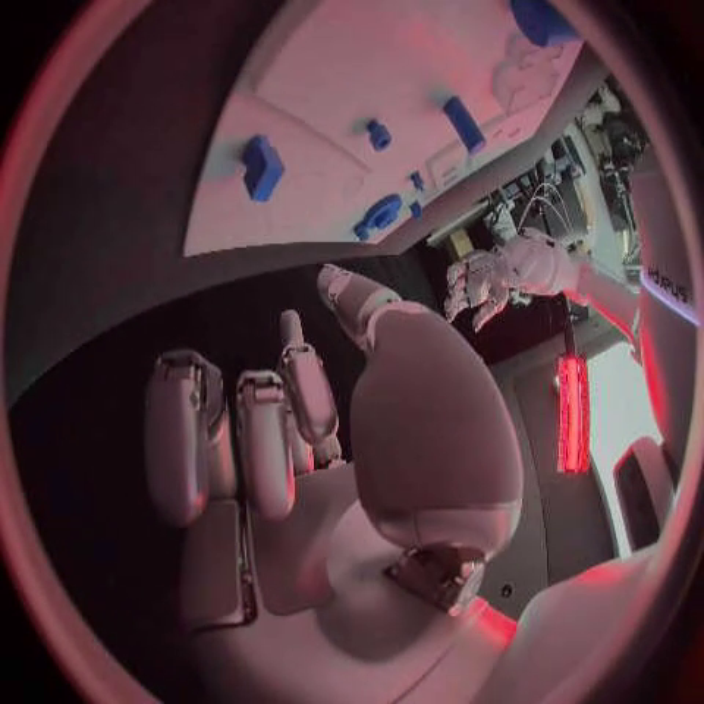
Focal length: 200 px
Looking at this photo, what's the depth of the surface at (203, 226), in cm? Format: JSON
Answer:
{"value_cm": 11}
How far is the surface at (247, 222) beyond the surface at (254, 160) as seen from the camera, in cm? Format: JSON
Answer:
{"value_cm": 6}
Length of the straight line joining the surface at (247, 222) and the surface at (247, 166), in cm? Format: JSON
Answer:
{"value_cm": 6}
What's the camera depth reading for the surface at (247, 166), in cm? Format: JSON
Answer:
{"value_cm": 8}
Distance between the surface at (209, 163) and the surface at (203, 226) please
I need it in cm. Format: JSON
Answer:
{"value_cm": 5}
